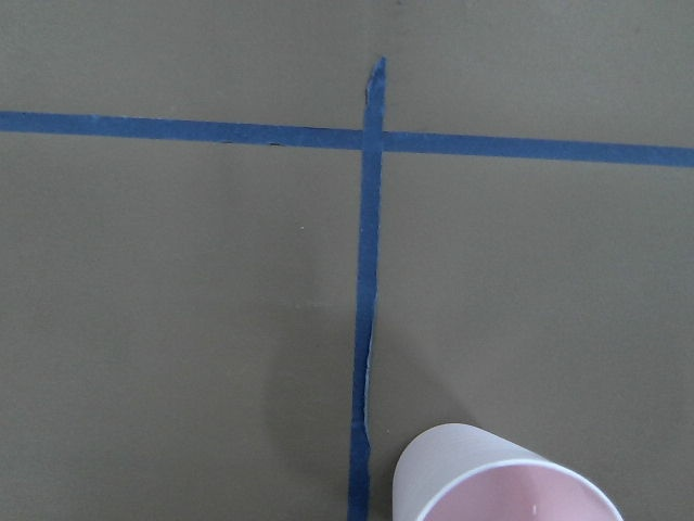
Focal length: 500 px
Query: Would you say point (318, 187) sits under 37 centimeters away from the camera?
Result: Yes
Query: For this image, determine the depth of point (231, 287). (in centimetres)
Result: 24.2
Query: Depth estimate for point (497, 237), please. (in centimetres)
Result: 24.9
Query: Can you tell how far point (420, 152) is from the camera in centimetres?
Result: 25.0
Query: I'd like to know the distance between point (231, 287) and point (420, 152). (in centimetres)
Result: 11.3
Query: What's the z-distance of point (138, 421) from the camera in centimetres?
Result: 23.7
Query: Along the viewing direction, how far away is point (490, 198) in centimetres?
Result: 25.0
